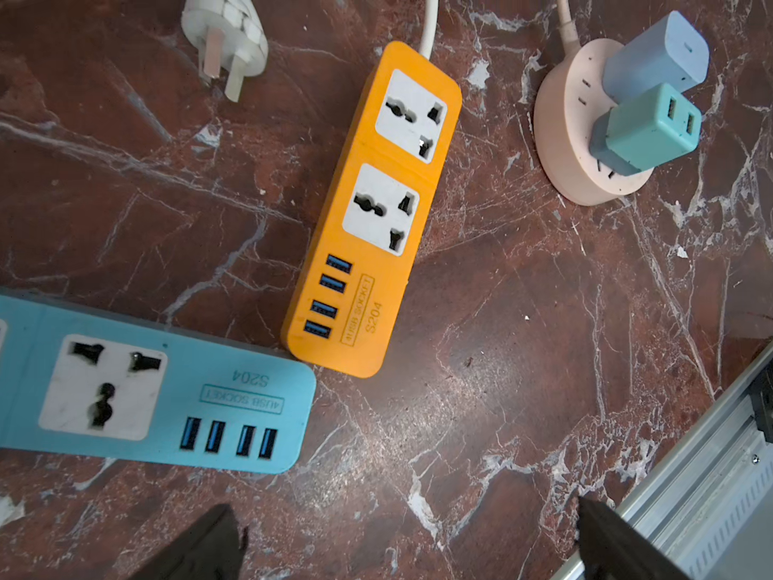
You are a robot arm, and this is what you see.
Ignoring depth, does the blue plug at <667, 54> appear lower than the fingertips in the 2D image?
no

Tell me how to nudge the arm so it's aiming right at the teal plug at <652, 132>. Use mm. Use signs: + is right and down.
[143, -85]

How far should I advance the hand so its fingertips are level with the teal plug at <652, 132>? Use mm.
169

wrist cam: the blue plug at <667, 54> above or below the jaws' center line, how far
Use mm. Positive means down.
-123

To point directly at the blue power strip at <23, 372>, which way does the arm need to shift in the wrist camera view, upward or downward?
up

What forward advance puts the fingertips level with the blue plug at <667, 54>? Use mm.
192

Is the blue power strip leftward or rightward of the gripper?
left

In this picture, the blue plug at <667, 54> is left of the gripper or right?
right

